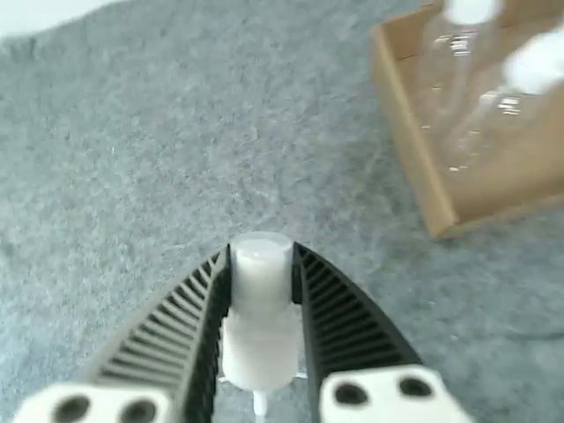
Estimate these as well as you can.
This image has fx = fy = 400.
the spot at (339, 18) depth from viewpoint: 35.4 cm.
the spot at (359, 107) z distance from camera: 33.2 cm.
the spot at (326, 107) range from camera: 33.5 cm.
